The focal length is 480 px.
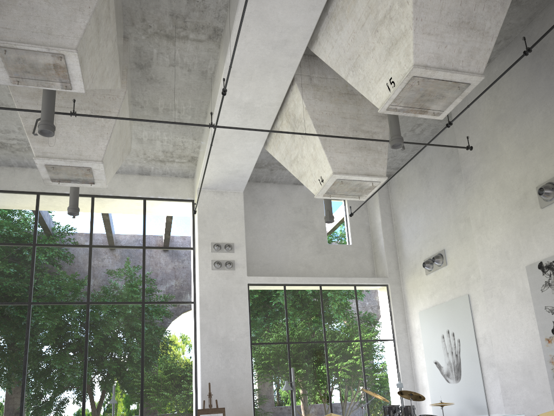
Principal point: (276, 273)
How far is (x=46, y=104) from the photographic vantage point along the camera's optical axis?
7.05 metres

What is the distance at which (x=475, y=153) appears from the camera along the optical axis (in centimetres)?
1112

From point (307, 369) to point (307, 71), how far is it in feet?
72.8

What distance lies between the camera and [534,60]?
30.9 ft

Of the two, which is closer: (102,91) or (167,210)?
(102,91)

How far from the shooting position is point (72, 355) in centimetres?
2496

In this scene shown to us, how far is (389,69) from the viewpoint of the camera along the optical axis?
720cm

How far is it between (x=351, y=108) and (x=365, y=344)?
25.3 m

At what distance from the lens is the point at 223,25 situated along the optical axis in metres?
9.17

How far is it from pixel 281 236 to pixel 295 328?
1581cm

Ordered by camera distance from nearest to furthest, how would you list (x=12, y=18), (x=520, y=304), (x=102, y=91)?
(x=12, y=18)
(x=102, y=91)
(x=520, y=304)

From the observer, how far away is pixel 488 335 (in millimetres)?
11268

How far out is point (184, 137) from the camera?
12843 mm

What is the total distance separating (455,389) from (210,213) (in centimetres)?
839

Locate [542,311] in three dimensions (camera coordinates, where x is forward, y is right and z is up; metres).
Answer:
(9.15, 5.11, -0.71)

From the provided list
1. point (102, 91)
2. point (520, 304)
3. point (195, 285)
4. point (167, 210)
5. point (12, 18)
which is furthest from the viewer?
point (167, 210)

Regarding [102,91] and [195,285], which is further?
[195,285]

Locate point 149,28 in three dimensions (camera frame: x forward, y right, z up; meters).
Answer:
(9.12, -2.45, 4.71)

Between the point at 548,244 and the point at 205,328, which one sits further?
the point at 205,328

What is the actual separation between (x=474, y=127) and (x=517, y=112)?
135 cm

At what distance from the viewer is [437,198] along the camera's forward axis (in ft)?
43.8

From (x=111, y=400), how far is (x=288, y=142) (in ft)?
23.8

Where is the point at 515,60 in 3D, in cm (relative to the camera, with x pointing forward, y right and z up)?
(993, 498, 446)
